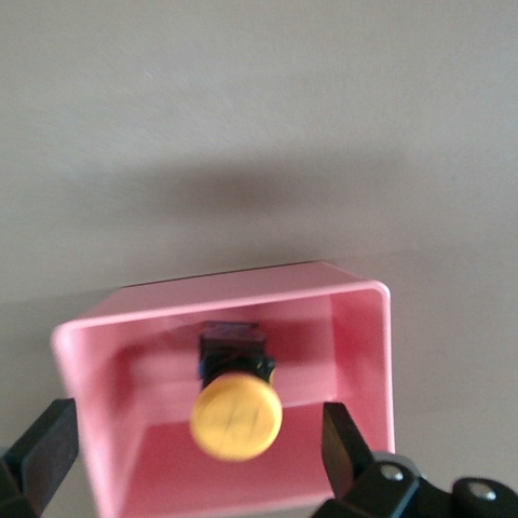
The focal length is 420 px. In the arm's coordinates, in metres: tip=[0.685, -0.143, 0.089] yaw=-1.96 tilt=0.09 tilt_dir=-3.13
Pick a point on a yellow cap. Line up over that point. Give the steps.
Yellow cap: pixel (236, 414)
Going straight down, the gripper lands at: (204, 389)
Offset right in the image ≈ 0.014 m
Offset up in the image ≈ -0.008 m
Image right, in the arm's axes = (cos(yaw), sin(yaw)) = (cos(-1.96), sin(-1.96)) = (-0.379, -0.925)
Image up, in the arm's axes = (-sin(yaw), cos(yaw)) = (0.925, -0.379)
Move = offset right × image right + offset up × image up = 0.014 × (-0.379, -0.925) + (-0.008) × (0.925, -0.379) = (-0.013, -0.010) m
Target = tip + move = (0.685, -0.143) + (-0.013, -0.010) = (0.672, -0.153) m
Distance to move = √((-0.013)² + (-0.010)²) = 0.016 m
Lined up before the move (within 0.02 m)? 0.016 < 0.02, so yes
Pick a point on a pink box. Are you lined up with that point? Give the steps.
Pink box: pixel (358, 325)
Going straight down, the gripper lands at: (204, 389)
Offset right in the image ≈ 0.083 m
Offset up in the image ≈ 0.012 m
Image right, in the arm's axes = (cos(yaw), sin(yaw)) = (cos(-1.96), sin(-1.96)) = (-0.379, -0.925)
Image up, in the arm's axes = (-sin(yaw), cos(yaw)) = (0.925, -0.379)
Move = offset right × image right + offset up × image up = 0.083 × (-0.379, -0.925) + 0.012 × (0.925, -0.379) = (-0.020, -0.081) m
Target = tip + move = (0.685, -0.143) + (-0.020, -0.081) = (0.665, -0.224) m
Distance to move = √((-0.020)² + (-0.081)²) = 0.083 m
Lined up (within 0.02 m)? 0.083 ≥ 0.02, so no
